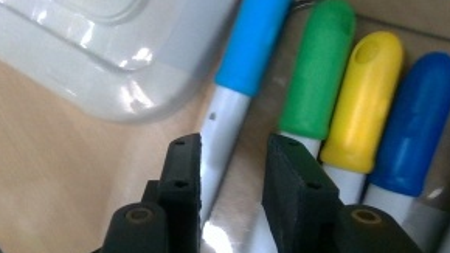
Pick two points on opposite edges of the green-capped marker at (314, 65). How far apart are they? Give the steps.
Physical size ≈ 1.7 cm
Edges: (296, 61), (344, 74)
Size in the image = sqrt((344 - 296)^2 + (74 - 61)^2) = 50 px
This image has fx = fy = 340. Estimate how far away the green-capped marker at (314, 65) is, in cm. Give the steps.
Distance = focal length * physical size / size in the image = 340 * 1.7 / 50 = 11.6 cm
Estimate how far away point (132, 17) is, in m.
0.144
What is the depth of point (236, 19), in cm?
12.6
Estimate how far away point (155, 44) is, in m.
0.142
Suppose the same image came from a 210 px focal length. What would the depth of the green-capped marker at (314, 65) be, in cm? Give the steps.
Distance = focal length * physical size / size in the image = 210 * 1.7 / 50 = 7.1 cm
